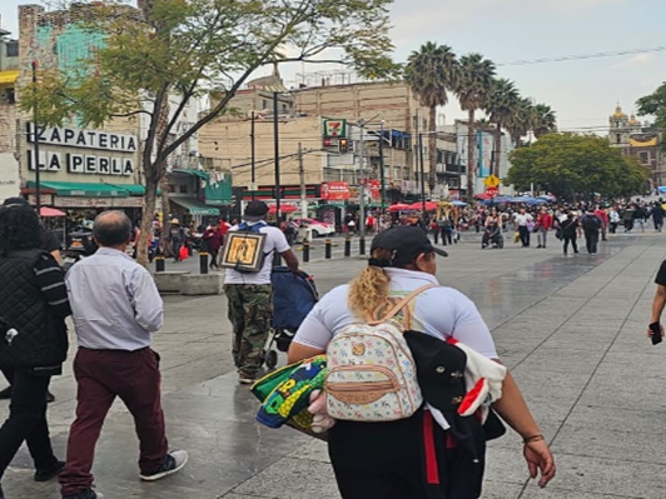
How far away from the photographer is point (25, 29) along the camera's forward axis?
42.8 meters

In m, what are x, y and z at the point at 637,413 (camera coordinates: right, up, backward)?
(2.25, -1.23, -7.74)

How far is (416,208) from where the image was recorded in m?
47.4

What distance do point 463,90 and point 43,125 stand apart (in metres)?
46.2

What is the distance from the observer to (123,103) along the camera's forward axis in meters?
20.8

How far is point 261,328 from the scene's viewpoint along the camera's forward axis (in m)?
8.39

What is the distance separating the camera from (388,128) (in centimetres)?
8024

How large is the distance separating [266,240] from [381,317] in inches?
196

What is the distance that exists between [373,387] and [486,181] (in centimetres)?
6336

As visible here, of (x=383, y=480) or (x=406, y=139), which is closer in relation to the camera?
(x=383, y=480)

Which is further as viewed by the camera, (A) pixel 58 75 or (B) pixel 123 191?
(B) pixel 123 191

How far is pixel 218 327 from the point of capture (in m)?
13.0

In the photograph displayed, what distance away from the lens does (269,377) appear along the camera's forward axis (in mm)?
3369

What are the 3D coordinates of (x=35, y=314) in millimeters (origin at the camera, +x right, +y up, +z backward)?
(-1567, -344, -5056)

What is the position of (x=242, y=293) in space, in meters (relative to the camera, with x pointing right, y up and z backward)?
(-0.78, -0.37, -8.35)

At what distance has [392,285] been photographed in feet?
10.9

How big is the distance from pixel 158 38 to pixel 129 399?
15820 mm

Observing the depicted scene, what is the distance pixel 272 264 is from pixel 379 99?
7313 centimetres

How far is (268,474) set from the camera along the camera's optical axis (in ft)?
19.0

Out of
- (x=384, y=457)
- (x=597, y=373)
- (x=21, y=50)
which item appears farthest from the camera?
(x=21, y=50)

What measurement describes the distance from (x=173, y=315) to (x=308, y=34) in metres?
8.21

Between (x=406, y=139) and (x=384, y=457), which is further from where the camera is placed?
(x=406, y=139)

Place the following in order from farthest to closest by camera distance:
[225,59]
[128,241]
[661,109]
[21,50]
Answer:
[661,109]
[21,50]
[225,59]
[128,241]
